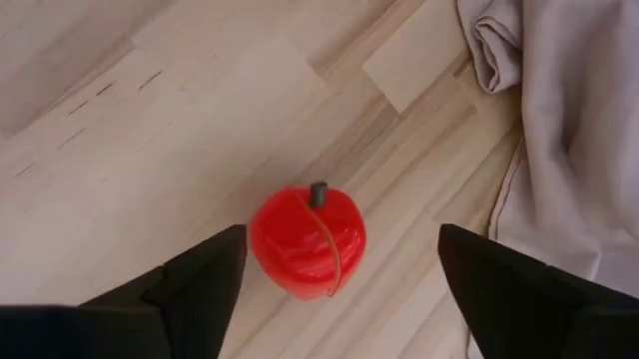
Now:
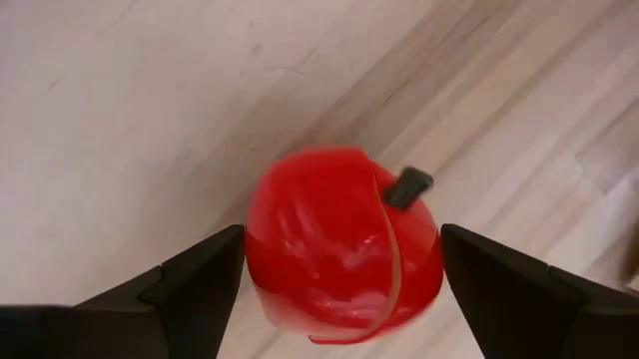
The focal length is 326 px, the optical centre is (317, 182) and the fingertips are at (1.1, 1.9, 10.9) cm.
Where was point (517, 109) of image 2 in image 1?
[396, 190]
